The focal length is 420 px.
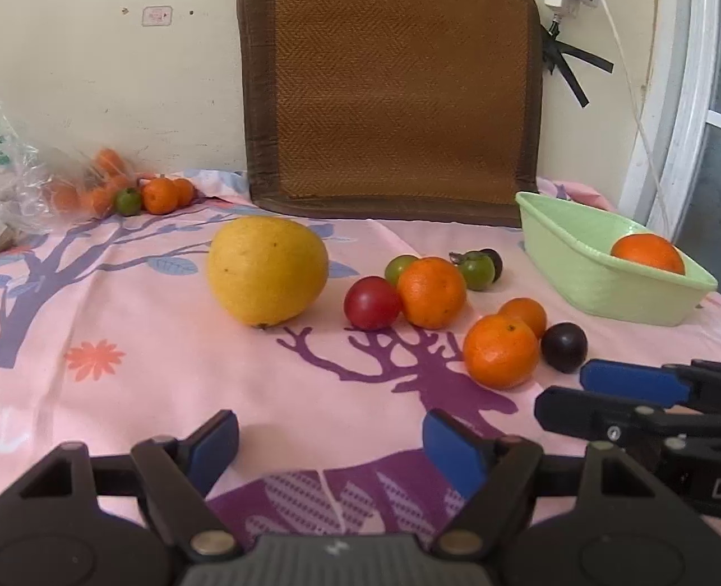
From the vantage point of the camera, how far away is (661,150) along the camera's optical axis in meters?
0.57

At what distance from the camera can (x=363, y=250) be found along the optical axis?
1.107ft

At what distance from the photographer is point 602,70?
0.52 metres

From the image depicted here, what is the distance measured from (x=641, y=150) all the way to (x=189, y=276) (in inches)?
29.32

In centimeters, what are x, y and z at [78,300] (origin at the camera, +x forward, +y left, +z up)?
(21.8, 17.5, -0.2)

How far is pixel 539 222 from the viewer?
0.33m

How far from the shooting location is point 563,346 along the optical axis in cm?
21.6

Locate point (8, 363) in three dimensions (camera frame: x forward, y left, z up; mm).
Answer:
(159, 185, -34)

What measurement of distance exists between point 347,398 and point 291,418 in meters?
0.03

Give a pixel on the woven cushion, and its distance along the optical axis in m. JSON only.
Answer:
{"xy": [394, 87], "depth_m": 0.452}

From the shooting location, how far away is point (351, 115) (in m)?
0.46

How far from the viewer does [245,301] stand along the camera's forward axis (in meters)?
0.20

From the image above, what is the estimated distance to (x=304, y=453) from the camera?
0.15 meters

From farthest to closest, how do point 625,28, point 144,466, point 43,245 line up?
point 625,28, point 43,245, point 144,466

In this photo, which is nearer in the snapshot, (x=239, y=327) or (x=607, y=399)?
(x=607, y=399)

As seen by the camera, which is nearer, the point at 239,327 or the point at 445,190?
the point at 239,327

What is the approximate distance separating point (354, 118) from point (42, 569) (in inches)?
19.30

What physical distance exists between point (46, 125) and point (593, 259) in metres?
0.57

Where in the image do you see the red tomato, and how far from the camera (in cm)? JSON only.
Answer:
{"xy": [371, 303], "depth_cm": 22.5}
